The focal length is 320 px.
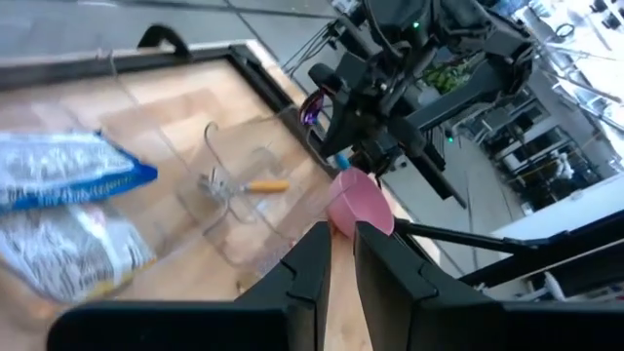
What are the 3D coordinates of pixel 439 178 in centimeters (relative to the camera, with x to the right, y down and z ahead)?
(43.3, 0.1, 109.8)

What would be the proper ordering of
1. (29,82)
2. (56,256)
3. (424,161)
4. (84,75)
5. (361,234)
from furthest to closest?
(424,161)
(84,75)
(29,82)
(56,256)
(361,234)

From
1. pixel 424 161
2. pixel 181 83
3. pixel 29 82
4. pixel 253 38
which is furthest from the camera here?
pixel 253 38

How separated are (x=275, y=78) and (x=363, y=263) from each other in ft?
2.391

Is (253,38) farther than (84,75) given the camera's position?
Yes

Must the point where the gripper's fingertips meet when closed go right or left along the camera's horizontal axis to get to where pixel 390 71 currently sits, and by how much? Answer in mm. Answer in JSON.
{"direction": "right", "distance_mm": 86}

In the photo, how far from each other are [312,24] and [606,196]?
3932mm

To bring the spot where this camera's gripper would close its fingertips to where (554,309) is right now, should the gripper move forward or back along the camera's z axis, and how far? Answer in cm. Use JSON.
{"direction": "back", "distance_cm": 7.5}

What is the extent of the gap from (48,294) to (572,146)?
5.416m

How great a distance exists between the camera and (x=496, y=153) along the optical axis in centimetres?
471.6

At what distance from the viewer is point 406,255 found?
7.7 centimetres

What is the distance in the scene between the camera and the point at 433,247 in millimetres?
848

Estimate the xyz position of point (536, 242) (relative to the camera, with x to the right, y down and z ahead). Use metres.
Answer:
(0.436, 0.125, 0.614)

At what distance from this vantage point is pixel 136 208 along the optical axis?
35.7 cm

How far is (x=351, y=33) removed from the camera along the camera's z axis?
103.1cm

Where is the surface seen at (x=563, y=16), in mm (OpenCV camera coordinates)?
(3345, -2188, 4210)

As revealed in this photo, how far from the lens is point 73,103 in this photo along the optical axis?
374 mm

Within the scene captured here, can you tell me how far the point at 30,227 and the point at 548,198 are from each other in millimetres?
5420

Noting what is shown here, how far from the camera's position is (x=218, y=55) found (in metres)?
0.635

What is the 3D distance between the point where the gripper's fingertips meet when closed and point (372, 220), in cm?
53.5

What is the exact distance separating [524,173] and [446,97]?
189.47 inches

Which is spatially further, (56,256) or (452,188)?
(452,188)

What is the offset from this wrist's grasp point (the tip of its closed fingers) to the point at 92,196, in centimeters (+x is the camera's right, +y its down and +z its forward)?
(-20.5, -0.3, 16.4)

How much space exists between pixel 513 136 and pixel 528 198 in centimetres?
93.4

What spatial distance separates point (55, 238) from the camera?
241 mm

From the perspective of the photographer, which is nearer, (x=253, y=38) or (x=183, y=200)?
(x=183, y=200)

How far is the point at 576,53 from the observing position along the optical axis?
4.165 m
